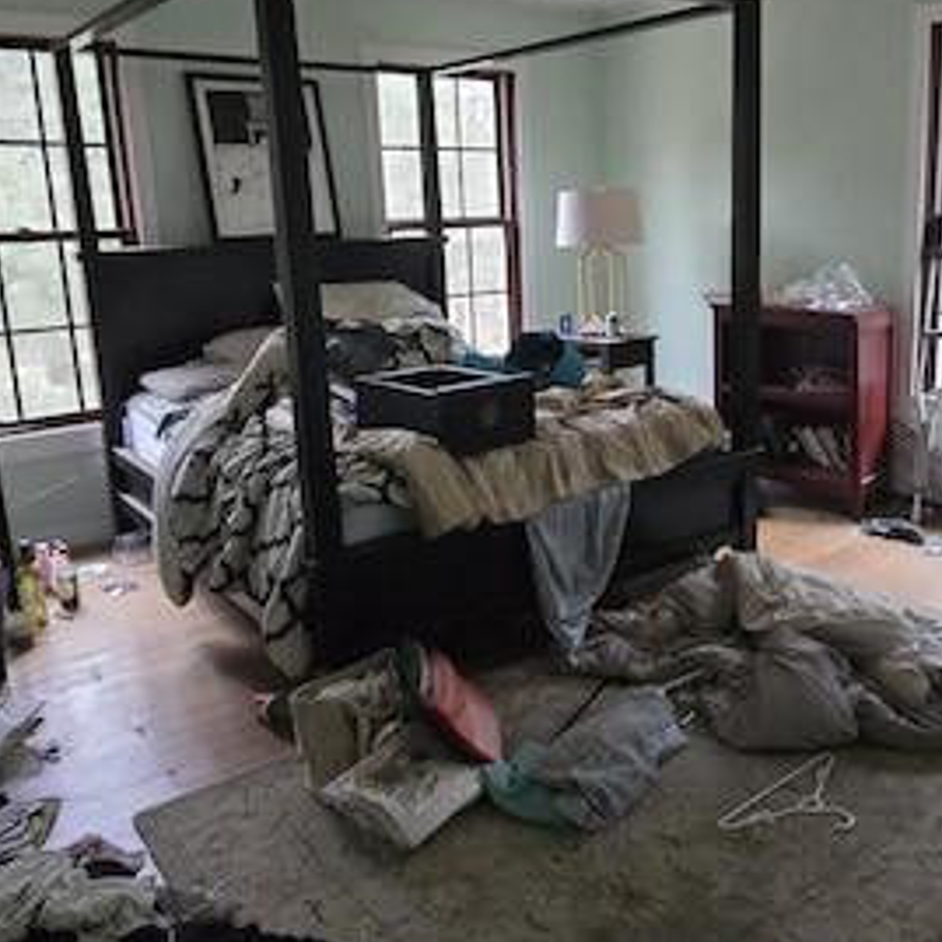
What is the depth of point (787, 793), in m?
2.33
